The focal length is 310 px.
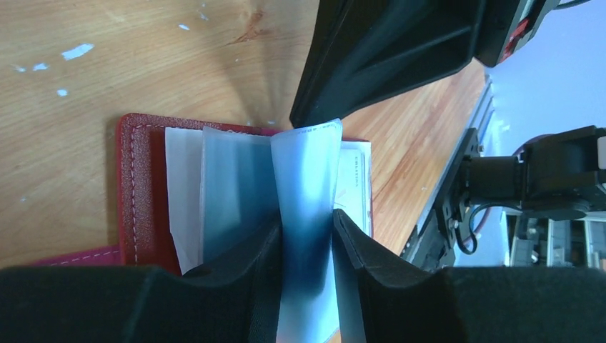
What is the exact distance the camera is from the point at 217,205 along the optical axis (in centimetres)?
11.3

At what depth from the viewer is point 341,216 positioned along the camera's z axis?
12.9 cm

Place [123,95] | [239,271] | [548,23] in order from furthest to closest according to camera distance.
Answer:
1. [548,23]
2. [123,95]
3. [239,271]

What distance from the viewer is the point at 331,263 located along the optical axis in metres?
0.133

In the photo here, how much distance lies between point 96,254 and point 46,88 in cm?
5.0

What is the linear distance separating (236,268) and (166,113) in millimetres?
65

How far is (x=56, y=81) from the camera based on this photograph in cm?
8.6

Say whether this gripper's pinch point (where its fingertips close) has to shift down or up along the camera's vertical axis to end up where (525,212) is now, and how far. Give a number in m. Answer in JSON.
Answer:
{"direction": "down", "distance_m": 0.024}

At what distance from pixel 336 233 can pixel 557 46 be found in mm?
638

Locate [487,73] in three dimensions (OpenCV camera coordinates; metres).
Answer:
(0.353, -0.199, 0.605)

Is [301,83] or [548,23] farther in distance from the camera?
[548,23]

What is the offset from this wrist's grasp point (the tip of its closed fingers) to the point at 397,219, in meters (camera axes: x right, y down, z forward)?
(0.077, 0.020, 0.113)

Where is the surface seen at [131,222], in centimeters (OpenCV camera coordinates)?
(-5.8, 1.6, 10.0)

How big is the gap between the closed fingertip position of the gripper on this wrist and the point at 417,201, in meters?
0.183

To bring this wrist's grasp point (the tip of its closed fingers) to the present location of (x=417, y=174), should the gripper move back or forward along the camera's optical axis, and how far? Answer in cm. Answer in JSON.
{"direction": "forward", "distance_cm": 14.8}

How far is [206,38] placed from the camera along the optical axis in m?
0.122

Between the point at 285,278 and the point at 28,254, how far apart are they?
8.1cm

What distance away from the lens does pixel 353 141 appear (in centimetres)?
20.6

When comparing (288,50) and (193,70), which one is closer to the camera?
(193,70)

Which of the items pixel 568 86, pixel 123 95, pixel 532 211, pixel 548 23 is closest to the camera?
pixel 123 95

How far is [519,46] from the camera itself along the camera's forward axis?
0.393 feet

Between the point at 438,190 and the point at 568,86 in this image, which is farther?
the point at 568,86

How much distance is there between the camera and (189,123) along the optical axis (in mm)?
116

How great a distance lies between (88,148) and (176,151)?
2.6 centimetres

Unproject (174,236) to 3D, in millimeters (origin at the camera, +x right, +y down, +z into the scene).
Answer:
(-48, 22, 110)

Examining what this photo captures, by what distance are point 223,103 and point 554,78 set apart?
2.165 ft

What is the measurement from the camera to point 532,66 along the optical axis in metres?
0.562
